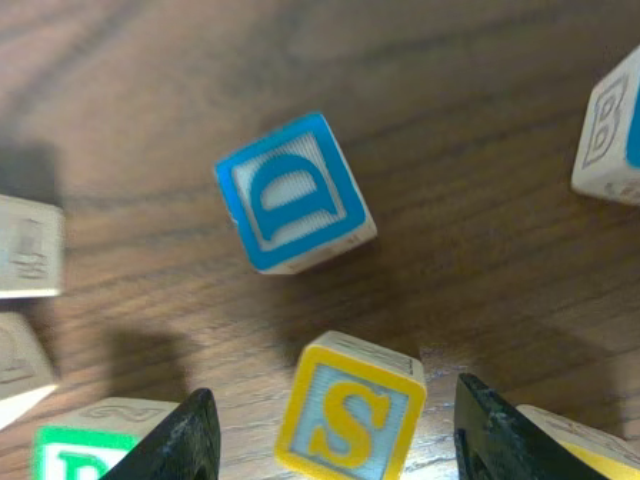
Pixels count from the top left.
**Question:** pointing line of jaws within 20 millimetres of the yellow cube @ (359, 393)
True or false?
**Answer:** true

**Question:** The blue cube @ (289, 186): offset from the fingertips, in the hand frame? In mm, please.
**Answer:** left by 8 millimetres, then up by 40 millimetres, then forward by 37 millimetres

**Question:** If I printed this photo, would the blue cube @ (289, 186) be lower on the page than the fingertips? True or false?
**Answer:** false

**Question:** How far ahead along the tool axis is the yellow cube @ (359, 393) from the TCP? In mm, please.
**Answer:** 12 millimetres

